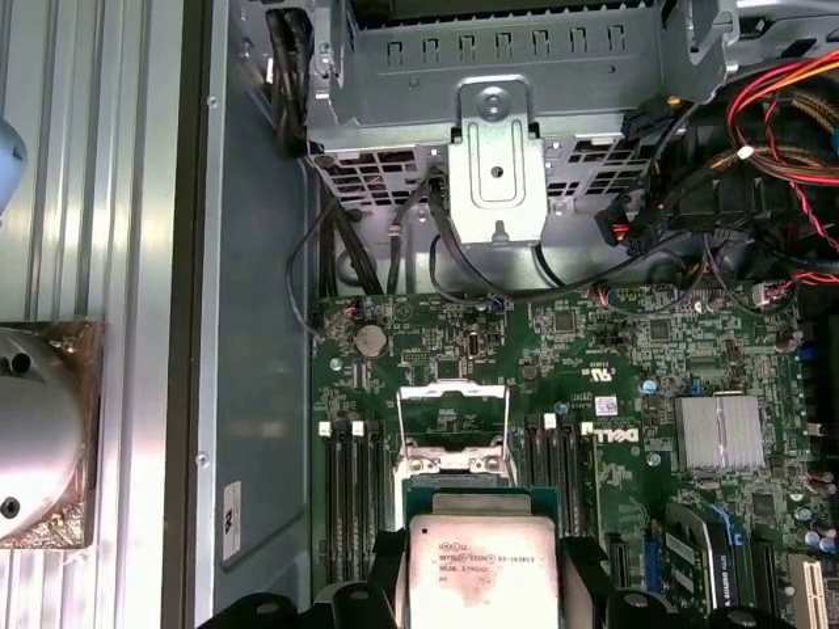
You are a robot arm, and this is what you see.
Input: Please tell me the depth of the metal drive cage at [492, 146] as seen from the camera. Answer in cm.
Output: 25.9 cm
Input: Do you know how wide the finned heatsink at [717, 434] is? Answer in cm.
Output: 4.7 cm
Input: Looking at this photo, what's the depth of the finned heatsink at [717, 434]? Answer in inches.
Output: 11.9 in
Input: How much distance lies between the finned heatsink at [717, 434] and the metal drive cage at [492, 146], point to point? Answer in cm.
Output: 21.2 cm
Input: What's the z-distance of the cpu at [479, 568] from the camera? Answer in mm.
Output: 140 mm
